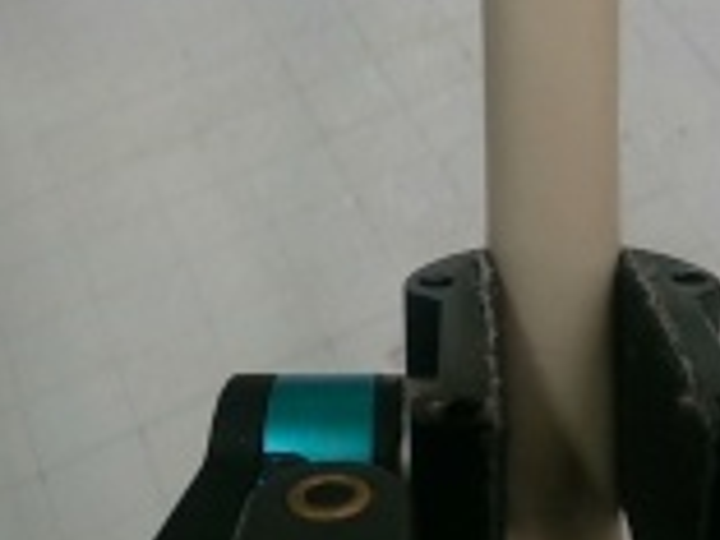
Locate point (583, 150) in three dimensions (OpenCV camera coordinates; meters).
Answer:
(0.021, -0.011, 0.093)

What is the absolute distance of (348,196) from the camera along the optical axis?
0.264 metres

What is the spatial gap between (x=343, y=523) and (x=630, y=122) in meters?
0.219

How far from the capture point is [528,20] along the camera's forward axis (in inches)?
3.55

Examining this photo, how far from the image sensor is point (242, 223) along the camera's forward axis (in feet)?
0.869

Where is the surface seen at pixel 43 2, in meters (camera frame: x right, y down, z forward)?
(-0.096, -0.082, 0.322)

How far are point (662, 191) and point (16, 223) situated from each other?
0.170 metres

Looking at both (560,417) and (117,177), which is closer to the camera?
(560,417)

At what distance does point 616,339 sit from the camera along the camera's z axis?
0.102m

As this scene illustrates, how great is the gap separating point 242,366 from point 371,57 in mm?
101

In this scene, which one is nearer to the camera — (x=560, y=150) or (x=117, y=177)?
(x=560, y=150)

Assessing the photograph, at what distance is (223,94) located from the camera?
0.949ft

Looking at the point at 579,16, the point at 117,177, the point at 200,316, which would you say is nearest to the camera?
the point at 579,16

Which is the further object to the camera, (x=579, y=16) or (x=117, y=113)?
(x=117, y=113)

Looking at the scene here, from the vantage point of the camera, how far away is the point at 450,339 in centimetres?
8.6

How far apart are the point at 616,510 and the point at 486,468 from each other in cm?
3.6

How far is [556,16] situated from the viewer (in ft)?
0.293

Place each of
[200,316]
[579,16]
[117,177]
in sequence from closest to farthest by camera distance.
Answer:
[579,16]
[200,316]
[117,177]

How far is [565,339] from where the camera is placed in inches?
3.90

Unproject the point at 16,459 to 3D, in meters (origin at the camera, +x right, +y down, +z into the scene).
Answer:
(-0.079, 0.044, 0.239)

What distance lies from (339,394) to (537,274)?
26mm

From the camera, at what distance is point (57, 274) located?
265mm

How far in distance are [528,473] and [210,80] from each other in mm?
214
